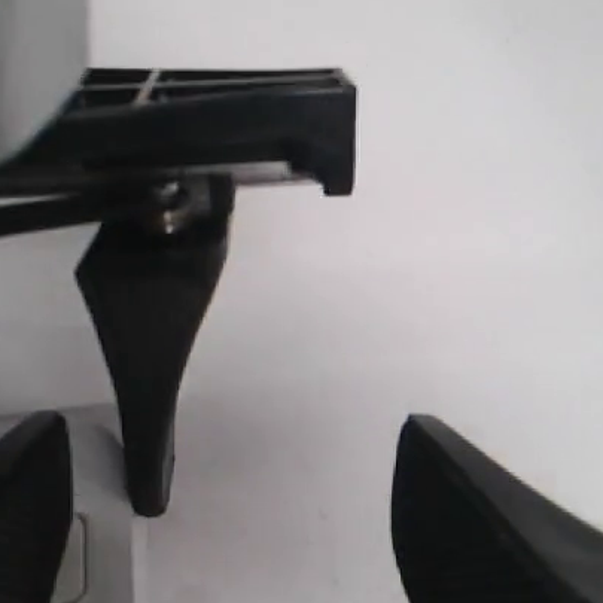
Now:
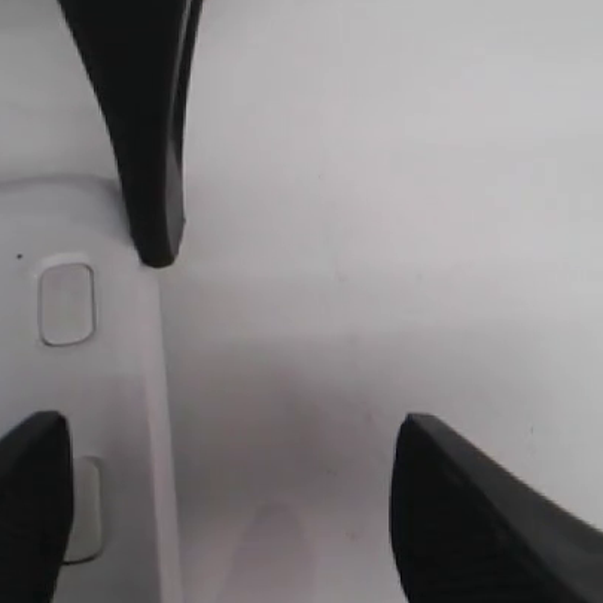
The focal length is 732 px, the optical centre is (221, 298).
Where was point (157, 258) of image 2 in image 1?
[149, 509]
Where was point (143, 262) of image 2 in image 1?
[136, 513]
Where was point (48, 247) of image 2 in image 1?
hidden
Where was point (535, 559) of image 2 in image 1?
on the gripper
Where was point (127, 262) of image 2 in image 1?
[120, 514]
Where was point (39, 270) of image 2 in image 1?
hidden
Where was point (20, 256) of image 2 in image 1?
hidden
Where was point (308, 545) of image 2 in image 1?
out of view
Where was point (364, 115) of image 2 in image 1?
[341, 349]
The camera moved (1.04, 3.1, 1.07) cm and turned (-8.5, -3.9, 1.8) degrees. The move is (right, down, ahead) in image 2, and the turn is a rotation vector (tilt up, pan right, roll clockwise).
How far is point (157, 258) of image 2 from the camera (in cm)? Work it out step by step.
In image 1: (149, 509)
Lens distortion: small
With the camera's turn undone = (149, 509) rotated by (8.5, 3.9, -1.8) degrees = (205, 396)
Parallax in y = 396 − 258 = 138 px
Pixels from centre = 396 − 298 = 98 px
Depth = (focal length × move down − pixels from centre × move ahead) ÷ parallax = (732 × 3.1 − 98 × 1.07) ÷ 138 = (2269.2 − 104.86) ÷ 138 = 2164.34 ÷ 138 = 15.7 cm
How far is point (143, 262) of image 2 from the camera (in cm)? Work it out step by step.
In image 1: (136, 513)
Lens distortion: small
With the camera's turn undone = (136, 513) rotated by (8.5, 3.9, -1.8) degrees = (193, 400)
Parallax in y = 400 − 262 = 138 px
Pixels from centre = 400 − 298 = 102 px
Depth = (focal length × move down − pixels from centre × move ahead) ÷ parallax = (732 × 3.1 − 102 × 1.07) ÷ 138 = (2269.2 − 109.14) ÷ 138 = 2160.06 ÷ 138 = 15.7 cm
